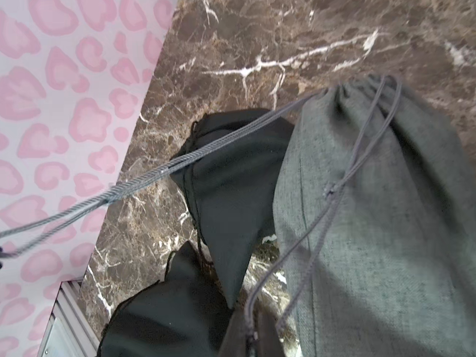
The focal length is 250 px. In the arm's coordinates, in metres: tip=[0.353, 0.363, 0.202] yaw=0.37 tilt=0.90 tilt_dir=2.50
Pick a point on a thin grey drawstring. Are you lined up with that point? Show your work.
Thin grey drawstring: at (335, 191)
Going straight down, the gripper lands at: (323, 295)
Offset right in the picture ≈ 0.017 m
Offset up in the picture ≈ 0.063 m
Picture right, in the arm's axes = (cos(yaw), sin(yaw)) = (cos(0.37), sin(0.37)) = (0.932, 0.362)
Picture up, in the arm's axes = (-sin(yaw), cos(yaw)) = (-0.362, 0.932)
Move = offset right × picture right + offset up × picture up = 0.017 × (0.932, 0.362) + 0.063 × (-0.362, 0.932) = (-0.007, 0.065) m
Goal = tip + move = (0.353, 0.363) + (-0.007, 0.065) = (0.346, 0.428) m
Length of the move = √((-0.007)² + 0.065²) = 0.065 m
Lined up (within 0.02 m)? 0.065 ≥ 0.02, so no
